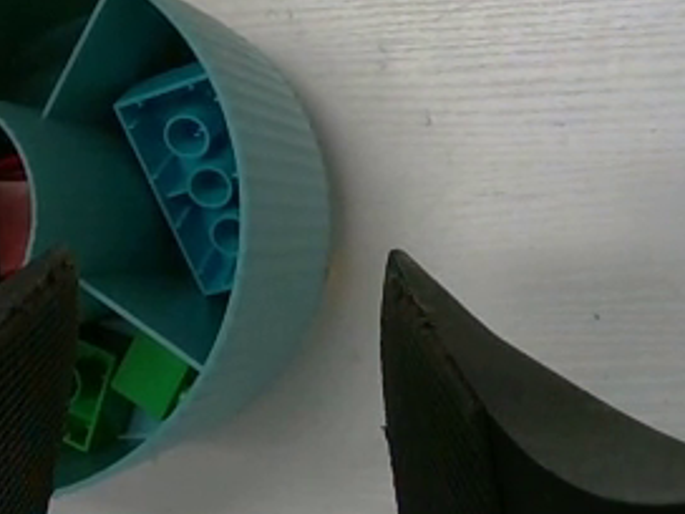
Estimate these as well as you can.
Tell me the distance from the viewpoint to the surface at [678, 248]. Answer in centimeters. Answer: 29.9
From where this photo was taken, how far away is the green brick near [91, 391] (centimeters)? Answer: 30.7
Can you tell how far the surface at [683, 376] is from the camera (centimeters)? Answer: 30.0
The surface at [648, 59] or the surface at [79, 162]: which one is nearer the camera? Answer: surface at [79, 162]
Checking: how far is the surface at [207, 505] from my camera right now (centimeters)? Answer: 34.6
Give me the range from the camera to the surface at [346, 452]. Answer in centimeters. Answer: 33.1
